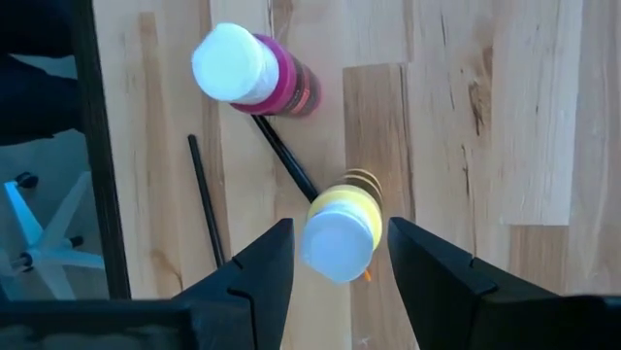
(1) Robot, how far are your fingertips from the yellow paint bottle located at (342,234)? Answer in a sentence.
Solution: The gap from the gripper tips to the yellow paint bottle located at (342,234) is around 0.003 m.
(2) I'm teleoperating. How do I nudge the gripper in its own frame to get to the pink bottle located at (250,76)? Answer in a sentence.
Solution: The three-part move needed to put the fingertips on the pink bottle located at (250,76) is 0.034 m left, 0.049 m up and 0.021 m forward.
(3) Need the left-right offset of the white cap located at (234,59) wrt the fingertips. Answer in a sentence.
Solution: Centering the tool tip on the white cap located at (234,59) calls for a sideways translation of 0.040 m left.
